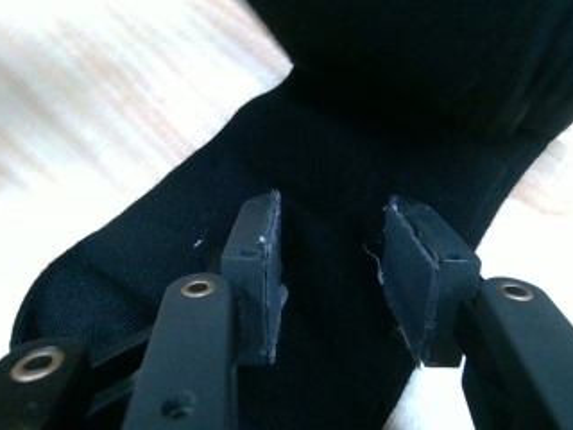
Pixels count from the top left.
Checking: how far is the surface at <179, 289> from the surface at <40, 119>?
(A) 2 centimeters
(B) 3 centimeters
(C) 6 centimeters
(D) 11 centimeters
(D) 11 centimeters
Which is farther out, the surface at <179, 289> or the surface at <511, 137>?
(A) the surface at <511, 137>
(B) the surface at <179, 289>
(A) the surface at <511, 137>
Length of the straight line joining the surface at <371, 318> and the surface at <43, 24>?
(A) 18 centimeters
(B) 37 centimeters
(A) 18 centimeters
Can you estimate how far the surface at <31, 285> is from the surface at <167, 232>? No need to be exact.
4 centimeters
